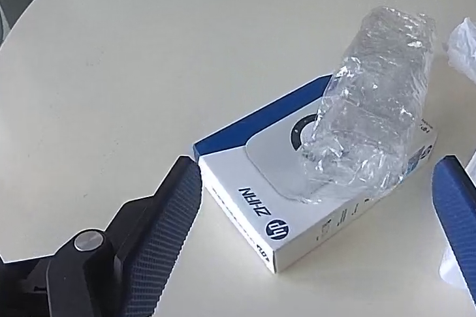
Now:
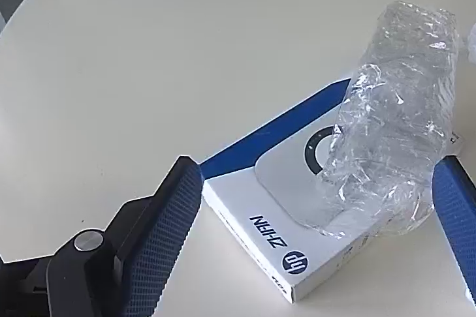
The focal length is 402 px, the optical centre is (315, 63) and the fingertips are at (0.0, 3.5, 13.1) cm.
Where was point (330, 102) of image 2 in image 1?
[315, 94]
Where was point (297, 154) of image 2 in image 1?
[283, 137]
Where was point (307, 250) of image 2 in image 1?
[288, 218]
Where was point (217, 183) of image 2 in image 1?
[209, 159]
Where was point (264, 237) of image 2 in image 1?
[250, 206]
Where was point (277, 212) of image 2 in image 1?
[262, 185]
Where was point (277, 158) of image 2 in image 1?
[265, 139]
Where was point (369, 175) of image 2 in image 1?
[345, 148]
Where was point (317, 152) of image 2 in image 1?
[302, 135]
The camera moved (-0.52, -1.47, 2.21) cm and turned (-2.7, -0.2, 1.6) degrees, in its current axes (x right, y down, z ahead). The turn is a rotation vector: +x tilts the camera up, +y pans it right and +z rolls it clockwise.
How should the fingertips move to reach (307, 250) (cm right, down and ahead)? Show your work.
Same point in image 1: (288, 218)
Lens distortion: too large to triangulate
Estimated depth ≈ 15.2 cm
Right of the camera ≈ -0.4 cm
Down from the camera ≈ 7.7 cm
Offset = (right, down, depth) - fingertips = (-0.4, 7.7, 15.2) - (0.0, 3.5, 13.1) = (-0.4, 4.2, 2.1) cm
Would the fingertips close on that exact spot? no
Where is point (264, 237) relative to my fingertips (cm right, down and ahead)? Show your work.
Same point in image 1: (250, 206)
Lens distortion: too large to triangulate
Estimated depth ≈ 15.6 cm
Right of the camera ≈ -2.2 cm
Down from the camera ≈ 7.3 cm
Offset = (right, down, depth) - fingertips = (-2.2, 7.3, 15.6) - (0.0, 3.5, 13.1) = (-2.2, 3.8, 2.5) cm
Would the fingertips close on that exact spot? no
